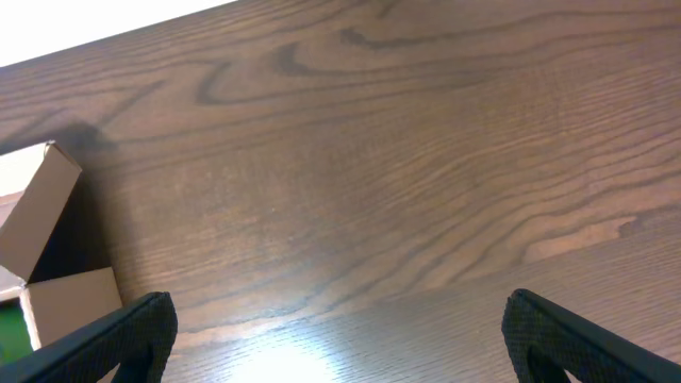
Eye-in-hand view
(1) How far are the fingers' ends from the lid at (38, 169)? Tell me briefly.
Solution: roughly 0.346 m
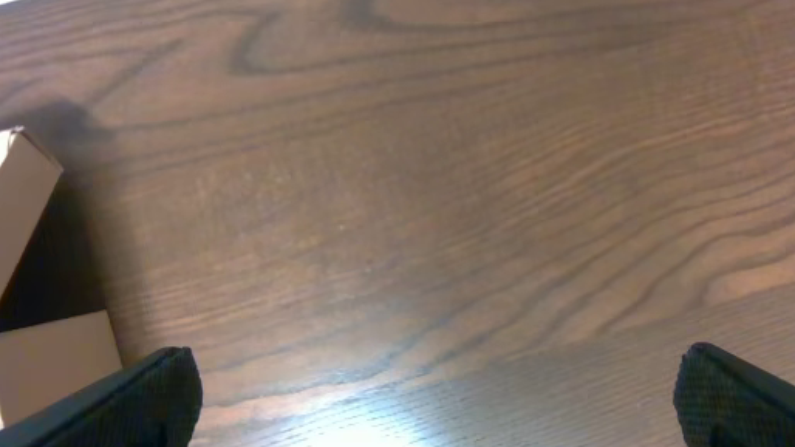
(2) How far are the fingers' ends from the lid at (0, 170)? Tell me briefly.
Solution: roughly 0.348 m
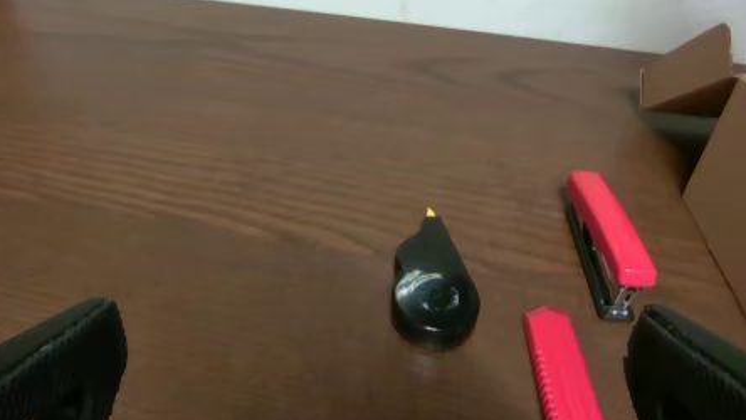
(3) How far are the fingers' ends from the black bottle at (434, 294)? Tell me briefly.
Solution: roughly 0.192 m
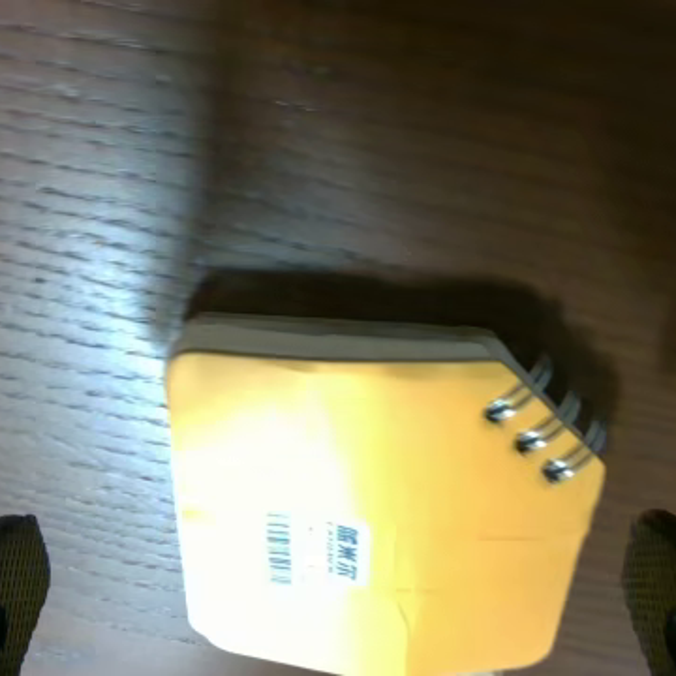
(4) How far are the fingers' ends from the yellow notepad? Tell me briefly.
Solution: roughly 0.024 m
